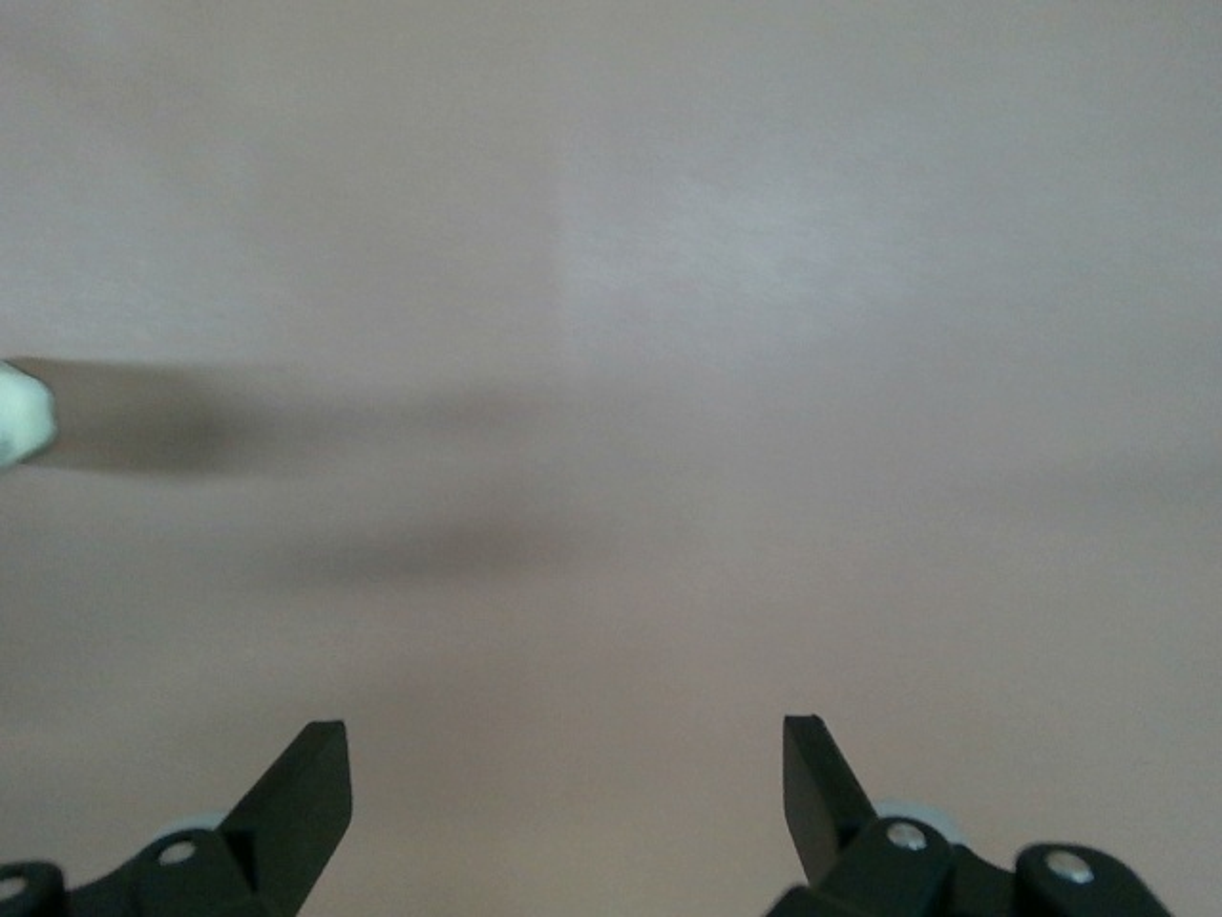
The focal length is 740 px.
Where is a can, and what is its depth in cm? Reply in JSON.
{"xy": [21, 411], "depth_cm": 48.9}
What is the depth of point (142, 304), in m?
0.49
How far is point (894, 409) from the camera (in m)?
0.52
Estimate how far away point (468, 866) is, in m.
0.59
